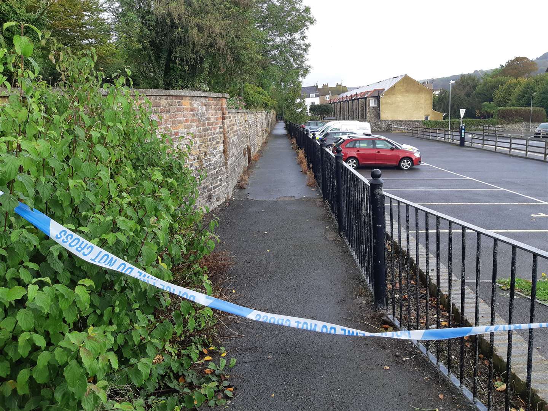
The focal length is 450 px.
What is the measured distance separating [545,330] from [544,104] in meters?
74.7

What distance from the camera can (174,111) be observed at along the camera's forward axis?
26.0ft

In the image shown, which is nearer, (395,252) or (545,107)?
(395,252)

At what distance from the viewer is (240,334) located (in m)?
4.24

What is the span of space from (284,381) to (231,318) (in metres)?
1.20

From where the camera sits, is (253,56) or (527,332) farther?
(253,56)

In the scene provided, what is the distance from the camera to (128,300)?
8.43ft

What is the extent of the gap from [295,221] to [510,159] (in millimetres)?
19120

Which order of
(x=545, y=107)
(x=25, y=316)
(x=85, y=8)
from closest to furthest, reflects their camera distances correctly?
(x=25, y=316), (x=85, y=8), (x=545, y=107)

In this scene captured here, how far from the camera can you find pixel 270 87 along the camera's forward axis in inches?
1714

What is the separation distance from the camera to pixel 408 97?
2486 inches

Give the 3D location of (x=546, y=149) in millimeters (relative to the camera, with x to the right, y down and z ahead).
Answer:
(13326, -2743, 22203)

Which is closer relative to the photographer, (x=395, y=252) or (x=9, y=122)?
(x=9, y=122)

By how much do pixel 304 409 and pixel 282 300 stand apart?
1.87 m

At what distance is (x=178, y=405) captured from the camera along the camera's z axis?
3.01 meters

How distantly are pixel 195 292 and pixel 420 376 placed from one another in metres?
1.95

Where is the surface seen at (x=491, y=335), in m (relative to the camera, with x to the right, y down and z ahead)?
(1.47, 0.88, 3.07)

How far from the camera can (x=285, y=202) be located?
10844mm

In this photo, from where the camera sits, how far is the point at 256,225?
8.51 m

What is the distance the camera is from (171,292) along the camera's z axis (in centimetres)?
250

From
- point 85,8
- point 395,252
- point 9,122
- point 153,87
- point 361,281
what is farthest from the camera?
point 85,8

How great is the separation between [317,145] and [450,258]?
9252mm

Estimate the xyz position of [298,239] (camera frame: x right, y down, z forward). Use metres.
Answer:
(0.40, 0.55, 7.48)
